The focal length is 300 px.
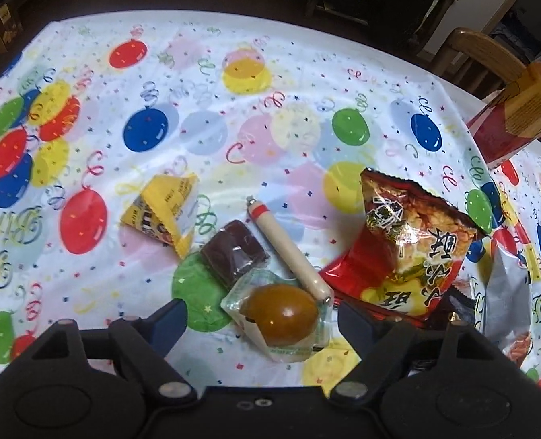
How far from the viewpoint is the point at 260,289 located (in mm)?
170

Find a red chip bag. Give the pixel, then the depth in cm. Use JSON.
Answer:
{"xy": [404, 250], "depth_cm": 16.0}

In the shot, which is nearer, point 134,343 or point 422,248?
point 134,343

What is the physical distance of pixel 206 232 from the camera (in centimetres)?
20.0

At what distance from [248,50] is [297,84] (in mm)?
67

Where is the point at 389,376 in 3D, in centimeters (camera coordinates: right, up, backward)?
(2.9, -3.8, -6.2)

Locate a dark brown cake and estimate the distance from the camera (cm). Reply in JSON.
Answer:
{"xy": [233, 258], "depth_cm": 17.3}

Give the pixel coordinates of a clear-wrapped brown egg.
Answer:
[283, 316]

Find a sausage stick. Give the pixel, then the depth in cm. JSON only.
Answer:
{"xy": [289, 252], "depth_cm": 19.3}

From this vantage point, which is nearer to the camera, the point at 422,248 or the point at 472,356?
the point at 472,356

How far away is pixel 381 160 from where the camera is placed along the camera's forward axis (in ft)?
0.830

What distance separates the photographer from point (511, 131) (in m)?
0.234

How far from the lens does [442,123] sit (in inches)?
11.59

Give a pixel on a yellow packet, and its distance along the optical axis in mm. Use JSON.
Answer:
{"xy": [164, 214], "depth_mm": 159}

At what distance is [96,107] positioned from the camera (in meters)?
0.220

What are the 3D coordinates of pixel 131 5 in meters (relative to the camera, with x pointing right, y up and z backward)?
(-0.833, 1.326, -1.337)

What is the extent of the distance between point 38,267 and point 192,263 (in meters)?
0.117

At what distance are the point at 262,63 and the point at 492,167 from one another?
0.942 ft

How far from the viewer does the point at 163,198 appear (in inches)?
6.21

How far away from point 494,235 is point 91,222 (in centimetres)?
37.4

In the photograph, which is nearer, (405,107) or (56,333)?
(56,333)

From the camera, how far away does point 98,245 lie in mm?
180

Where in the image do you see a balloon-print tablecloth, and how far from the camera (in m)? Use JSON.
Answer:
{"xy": [198, 93], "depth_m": 0.242}
